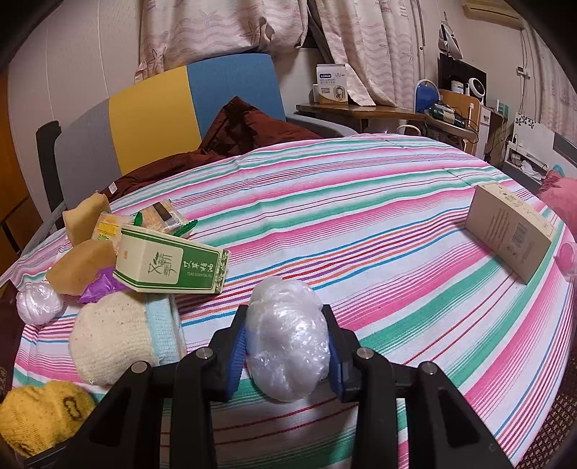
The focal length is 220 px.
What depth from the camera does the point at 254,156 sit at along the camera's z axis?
14.60 inches

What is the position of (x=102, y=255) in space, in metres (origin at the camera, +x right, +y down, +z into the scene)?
(-0.164, 0.003, 0.153)

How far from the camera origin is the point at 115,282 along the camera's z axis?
0.122 m

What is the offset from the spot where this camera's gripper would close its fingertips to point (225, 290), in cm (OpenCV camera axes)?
(-4.2, -0.9, 2.3)

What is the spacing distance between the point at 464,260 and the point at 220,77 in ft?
3.289

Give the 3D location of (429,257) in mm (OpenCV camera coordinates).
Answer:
(117, 4, 150)

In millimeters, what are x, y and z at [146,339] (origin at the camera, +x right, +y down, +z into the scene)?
(-67, 43, 87)

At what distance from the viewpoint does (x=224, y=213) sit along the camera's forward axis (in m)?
0.234

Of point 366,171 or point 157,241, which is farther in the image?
point 366,171

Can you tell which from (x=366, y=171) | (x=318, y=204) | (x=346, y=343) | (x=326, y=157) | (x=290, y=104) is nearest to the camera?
(x=346, y=343)

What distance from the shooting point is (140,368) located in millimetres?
61

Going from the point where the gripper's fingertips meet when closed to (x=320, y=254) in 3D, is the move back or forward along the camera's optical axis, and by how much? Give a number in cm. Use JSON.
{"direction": "forward", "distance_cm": 4.0}

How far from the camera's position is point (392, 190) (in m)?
0.237

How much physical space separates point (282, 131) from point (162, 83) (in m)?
0.596

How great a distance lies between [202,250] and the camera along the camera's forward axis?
126 millimetres

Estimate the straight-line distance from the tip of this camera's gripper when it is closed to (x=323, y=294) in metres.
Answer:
0.028

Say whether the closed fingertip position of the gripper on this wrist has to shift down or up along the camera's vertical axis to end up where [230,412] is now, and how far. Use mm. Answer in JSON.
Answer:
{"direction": "down", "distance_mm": 43}

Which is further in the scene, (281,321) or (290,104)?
(290,104)

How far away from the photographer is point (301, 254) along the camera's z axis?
6.76 inches

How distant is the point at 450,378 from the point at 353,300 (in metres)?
0.080

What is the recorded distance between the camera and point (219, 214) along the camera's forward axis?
9.25 inches

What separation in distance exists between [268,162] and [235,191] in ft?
0.339

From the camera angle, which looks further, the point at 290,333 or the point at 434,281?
the point at 434,281

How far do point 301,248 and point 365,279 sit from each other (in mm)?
58

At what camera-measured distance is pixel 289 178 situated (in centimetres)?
28.6

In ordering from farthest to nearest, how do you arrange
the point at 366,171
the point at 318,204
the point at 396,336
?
the point at 366,171 → the point at 318,204 → the point at 396,336

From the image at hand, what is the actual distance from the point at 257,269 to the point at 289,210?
8.4cm
